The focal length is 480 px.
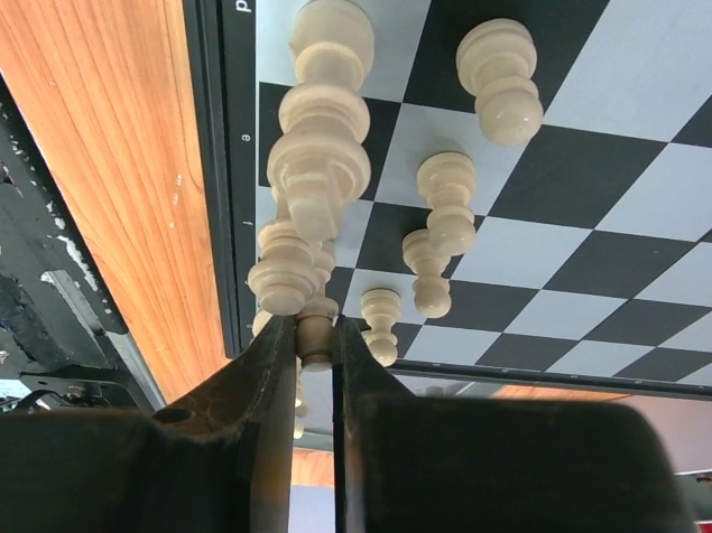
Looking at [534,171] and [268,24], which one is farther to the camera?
[534,171]

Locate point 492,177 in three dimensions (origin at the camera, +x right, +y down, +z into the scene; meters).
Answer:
(0.039, -0.025, 0.138)

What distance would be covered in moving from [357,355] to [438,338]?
0.394 feet

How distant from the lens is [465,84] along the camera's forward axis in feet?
0.351

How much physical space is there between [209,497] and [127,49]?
124mm

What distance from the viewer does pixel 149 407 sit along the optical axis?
0.355 m

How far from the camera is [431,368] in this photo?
0.809 ft

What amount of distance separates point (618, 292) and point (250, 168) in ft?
0.472

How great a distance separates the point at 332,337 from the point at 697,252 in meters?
0.129

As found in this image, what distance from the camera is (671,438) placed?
0.978 ft

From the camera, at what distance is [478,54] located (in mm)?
101

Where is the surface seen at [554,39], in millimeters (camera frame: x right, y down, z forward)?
(43, -49, 105)

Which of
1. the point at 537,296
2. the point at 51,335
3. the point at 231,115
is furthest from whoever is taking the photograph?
the point at 51,335

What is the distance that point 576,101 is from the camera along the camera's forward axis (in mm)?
118

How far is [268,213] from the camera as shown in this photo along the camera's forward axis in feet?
0.502

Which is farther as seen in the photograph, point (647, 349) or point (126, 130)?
point (647, 349)

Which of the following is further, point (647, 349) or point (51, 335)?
point (51, 335)

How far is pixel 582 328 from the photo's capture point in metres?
0.210

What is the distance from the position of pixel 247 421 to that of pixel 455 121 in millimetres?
90

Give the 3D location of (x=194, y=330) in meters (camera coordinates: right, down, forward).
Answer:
(-0.090, 0.036, 0.263)

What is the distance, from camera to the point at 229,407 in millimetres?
76

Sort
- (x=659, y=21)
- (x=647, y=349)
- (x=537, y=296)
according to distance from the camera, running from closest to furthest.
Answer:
(x=659, y=21)
(x=537, y=296)
(x=647, y=349)
